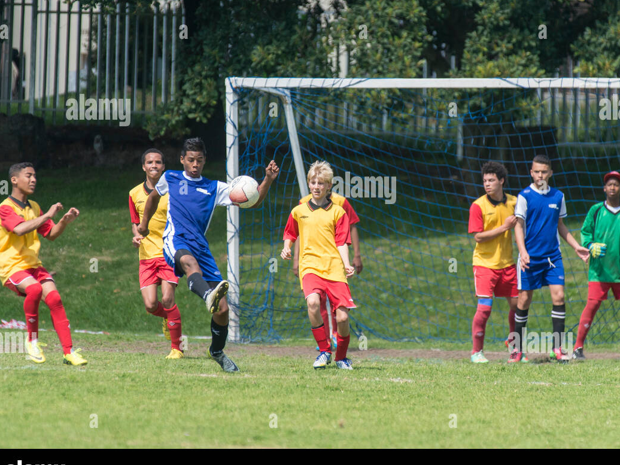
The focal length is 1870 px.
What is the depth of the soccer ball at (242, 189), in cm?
1445.3
